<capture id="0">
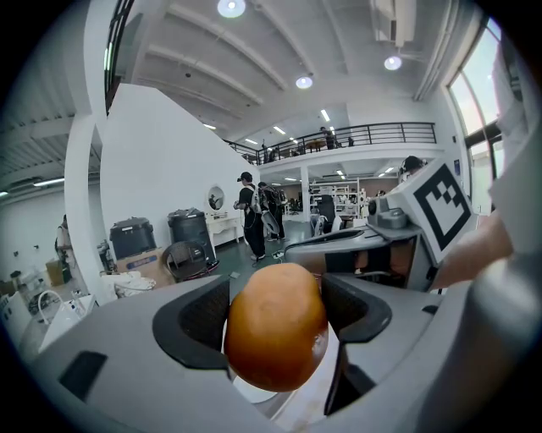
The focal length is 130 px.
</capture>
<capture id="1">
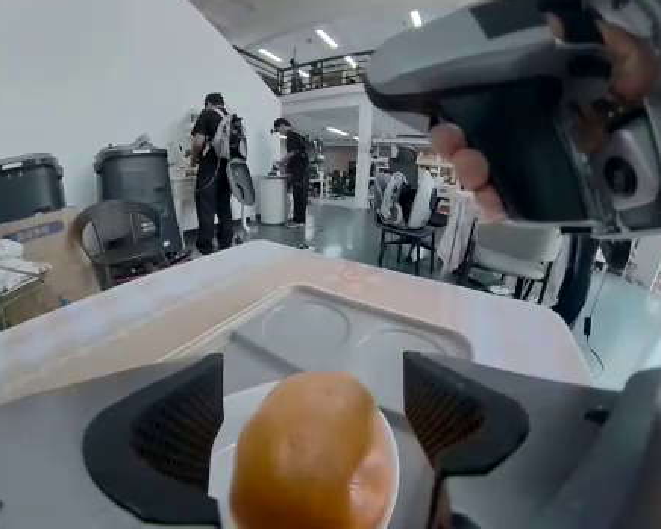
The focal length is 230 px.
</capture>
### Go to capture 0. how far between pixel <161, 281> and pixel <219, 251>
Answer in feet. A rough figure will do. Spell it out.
Five feet

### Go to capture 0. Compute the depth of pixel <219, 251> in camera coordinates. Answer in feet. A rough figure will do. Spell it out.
Nine feet

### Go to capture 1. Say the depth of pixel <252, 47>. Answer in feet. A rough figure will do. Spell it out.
Seventeen feet

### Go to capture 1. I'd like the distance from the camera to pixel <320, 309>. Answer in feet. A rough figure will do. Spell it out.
One foot

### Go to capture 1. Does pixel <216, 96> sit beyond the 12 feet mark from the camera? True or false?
False

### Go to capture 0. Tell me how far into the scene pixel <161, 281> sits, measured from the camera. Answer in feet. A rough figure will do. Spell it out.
Four feet

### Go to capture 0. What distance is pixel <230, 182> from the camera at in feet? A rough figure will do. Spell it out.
Ten feet

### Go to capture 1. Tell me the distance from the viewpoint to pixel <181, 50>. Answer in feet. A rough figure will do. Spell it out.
Five feet

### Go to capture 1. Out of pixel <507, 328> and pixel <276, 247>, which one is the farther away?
Pixel <276, 247>

